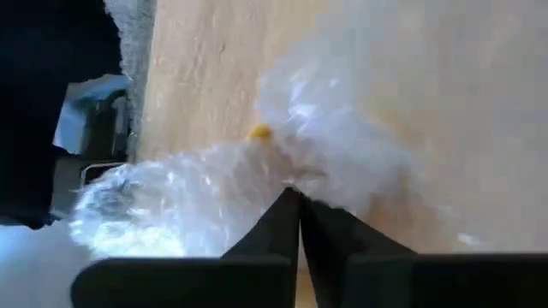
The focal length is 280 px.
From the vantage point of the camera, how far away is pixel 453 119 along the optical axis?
18.0 centimetres

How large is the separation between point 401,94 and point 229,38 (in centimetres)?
13.3

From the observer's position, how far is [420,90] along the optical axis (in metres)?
0.183

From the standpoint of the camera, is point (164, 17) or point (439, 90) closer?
point (439, 90)

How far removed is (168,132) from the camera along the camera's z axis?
9.14 inches

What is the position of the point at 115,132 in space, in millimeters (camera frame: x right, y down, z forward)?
(-131, -19, 229)

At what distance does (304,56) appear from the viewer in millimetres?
200

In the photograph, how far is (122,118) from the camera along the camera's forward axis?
234 mm

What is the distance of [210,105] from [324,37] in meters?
0.101

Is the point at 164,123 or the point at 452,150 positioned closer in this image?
the point at 452,150

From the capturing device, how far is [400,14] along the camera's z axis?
18.3cm

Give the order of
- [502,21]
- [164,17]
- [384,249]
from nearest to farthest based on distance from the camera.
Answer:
[384,249]
[502,21]
[164,17]

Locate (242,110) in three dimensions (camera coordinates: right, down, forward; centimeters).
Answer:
(-2.3, -3.4, 21.5)

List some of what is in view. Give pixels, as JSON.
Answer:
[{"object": "wrap", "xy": [294, 185]}]

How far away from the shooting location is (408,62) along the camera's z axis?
0.604 ft

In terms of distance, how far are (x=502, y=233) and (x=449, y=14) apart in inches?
5.73

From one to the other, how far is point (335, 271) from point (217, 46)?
19.9cm

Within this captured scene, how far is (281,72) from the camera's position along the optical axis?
0.205 metres
